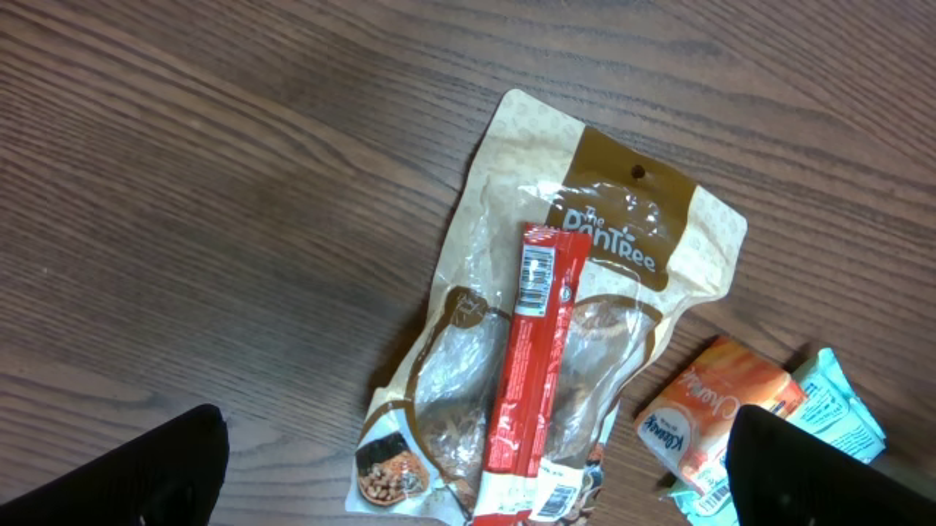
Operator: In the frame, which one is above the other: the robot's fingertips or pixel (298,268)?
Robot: Pixel (298,268).
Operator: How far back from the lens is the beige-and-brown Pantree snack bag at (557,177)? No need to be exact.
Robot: 23 centimeters.
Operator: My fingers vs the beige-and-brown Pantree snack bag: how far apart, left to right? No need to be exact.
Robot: Right 4 centimeters.
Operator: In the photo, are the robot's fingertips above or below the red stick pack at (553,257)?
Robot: Below.
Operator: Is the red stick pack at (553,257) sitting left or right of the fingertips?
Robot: Right.
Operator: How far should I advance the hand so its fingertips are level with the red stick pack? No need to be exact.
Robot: 13 centimeters.
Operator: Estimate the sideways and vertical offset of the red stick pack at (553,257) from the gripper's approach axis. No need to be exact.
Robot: Right 4 centimeters, then down 2 centimeters.
